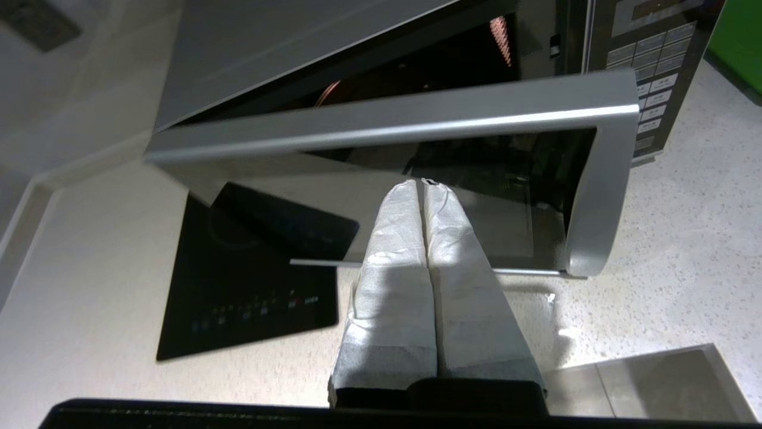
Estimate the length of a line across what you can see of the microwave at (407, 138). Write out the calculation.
Physical span ≈ 50.8 cm
Endpoints: (152, 138), (666, 138)
Span in pixels = 666 - 152 = 514 px
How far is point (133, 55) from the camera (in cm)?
67.1
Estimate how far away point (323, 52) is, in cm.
30.5
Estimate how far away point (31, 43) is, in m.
0.633
